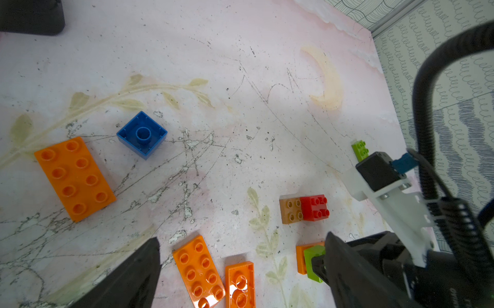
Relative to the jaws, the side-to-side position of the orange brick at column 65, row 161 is 6 in to the left.
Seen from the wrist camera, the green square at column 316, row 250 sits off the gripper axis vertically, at 5 in down.
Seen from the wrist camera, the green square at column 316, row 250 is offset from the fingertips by 4 in to the right.
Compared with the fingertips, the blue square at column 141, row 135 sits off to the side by 4 in to the left.
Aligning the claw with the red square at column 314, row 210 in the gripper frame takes 4 in to the right and 4 in down.
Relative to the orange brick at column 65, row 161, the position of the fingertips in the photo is lower.
